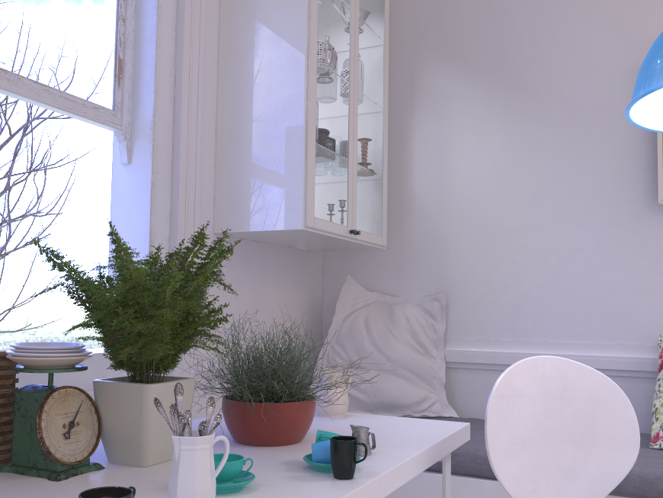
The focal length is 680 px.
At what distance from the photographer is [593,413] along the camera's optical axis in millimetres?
1680

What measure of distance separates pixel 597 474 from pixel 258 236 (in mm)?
1533

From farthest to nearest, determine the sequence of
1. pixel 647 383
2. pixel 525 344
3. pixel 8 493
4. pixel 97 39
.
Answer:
pixel 525 344 → pixel 647 383 → pixel 97 39 → pixel 8 493

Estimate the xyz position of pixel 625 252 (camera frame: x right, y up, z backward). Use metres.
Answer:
(1.23, -0.01, -2.82)

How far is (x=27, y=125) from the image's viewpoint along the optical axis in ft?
10.8

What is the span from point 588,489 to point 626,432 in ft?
0.57

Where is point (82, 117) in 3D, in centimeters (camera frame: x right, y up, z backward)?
(-80, 42, -218)

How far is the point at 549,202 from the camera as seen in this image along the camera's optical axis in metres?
2.97

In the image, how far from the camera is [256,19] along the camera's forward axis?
2.58 metres

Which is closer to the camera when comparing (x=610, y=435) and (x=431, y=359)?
(x=610, y=435)

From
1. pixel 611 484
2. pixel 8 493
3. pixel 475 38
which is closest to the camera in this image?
pixel 8 493

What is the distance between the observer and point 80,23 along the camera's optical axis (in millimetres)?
2209

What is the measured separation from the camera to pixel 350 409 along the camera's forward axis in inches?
116

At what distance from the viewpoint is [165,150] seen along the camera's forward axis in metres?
2.40

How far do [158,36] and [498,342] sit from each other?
188cm

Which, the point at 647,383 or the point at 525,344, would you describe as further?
the point at 525,344

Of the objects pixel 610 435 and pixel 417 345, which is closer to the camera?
pixel 610 435

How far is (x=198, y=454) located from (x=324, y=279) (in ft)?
7.80

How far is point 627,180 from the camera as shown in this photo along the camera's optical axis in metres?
2.84

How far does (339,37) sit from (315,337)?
1.41m

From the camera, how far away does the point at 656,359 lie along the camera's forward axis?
8.90 ft

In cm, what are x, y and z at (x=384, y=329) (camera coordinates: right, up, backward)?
(24, -37, -309)

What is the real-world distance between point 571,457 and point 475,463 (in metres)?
0.66
